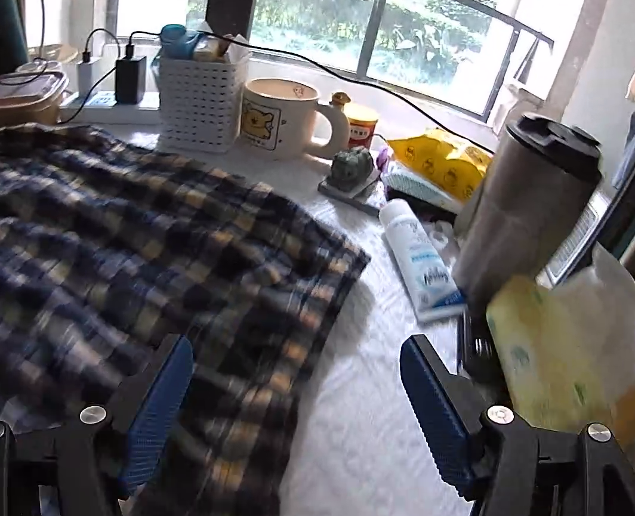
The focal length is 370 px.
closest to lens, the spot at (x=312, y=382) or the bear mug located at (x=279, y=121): The spot at (x=312, y=382).
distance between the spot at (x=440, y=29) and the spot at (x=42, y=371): 2082 mm.
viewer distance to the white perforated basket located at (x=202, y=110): 380 mm.
